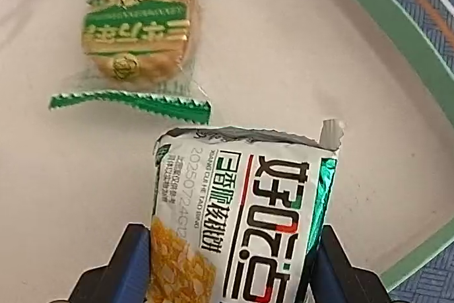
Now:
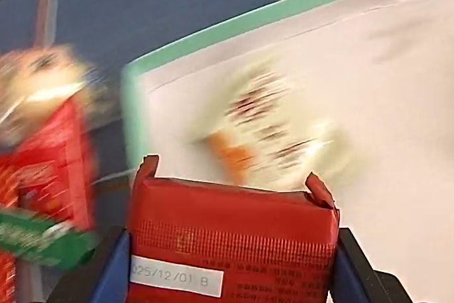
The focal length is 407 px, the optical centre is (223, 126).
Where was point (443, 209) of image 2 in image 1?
[58, 187]
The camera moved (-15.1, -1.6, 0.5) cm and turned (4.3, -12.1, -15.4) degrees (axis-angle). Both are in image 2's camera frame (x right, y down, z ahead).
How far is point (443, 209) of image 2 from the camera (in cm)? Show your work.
In image 1: (58, 187)
Lens distortion: too large to triangulate
Depth by eye ≈ 17.6 cm
